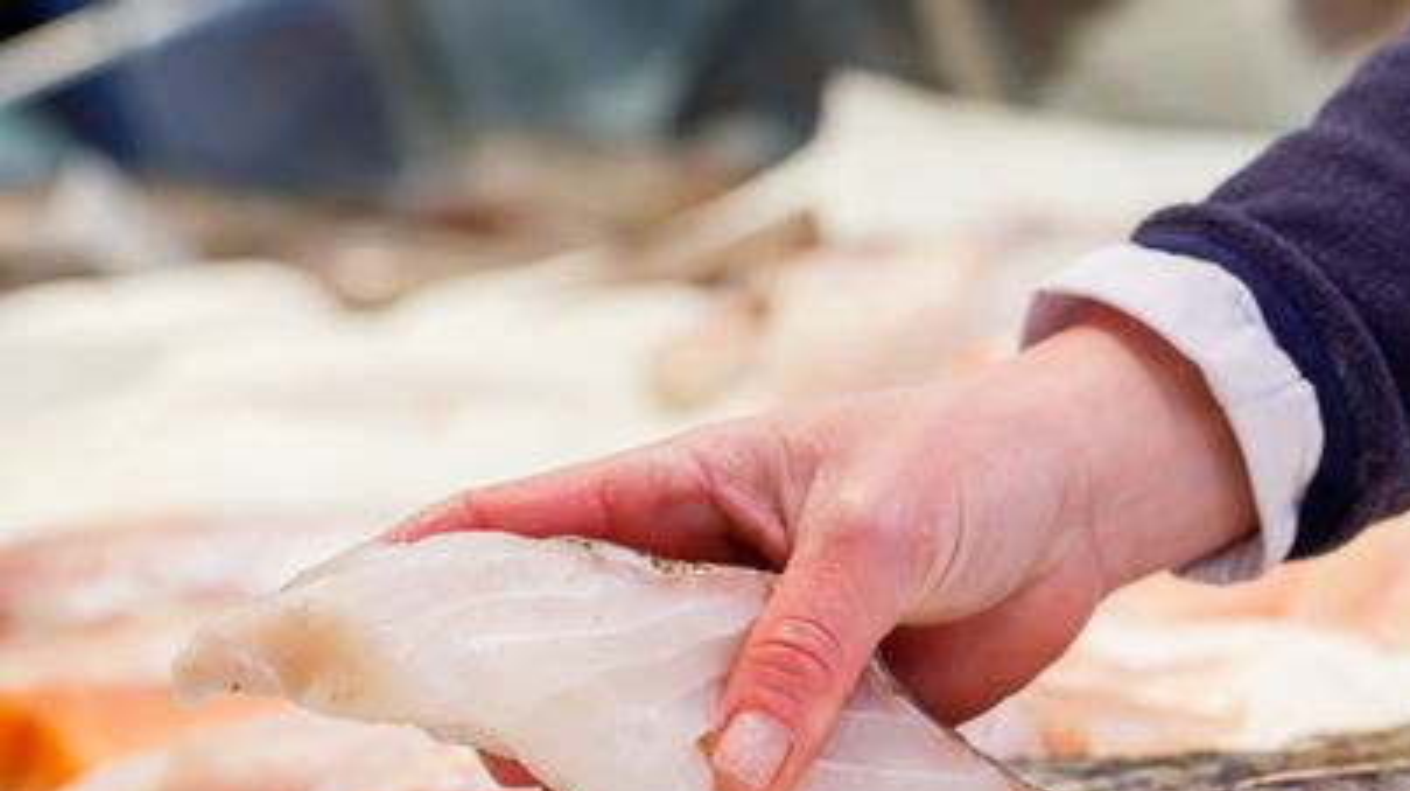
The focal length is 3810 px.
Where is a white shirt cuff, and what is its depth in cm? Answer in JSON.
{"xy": [1226, 372], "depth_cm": 85.7}
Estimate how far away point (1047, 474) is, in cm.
82.9
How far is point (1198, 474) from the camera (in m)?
0.87
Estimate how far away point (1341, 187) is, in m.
0.89
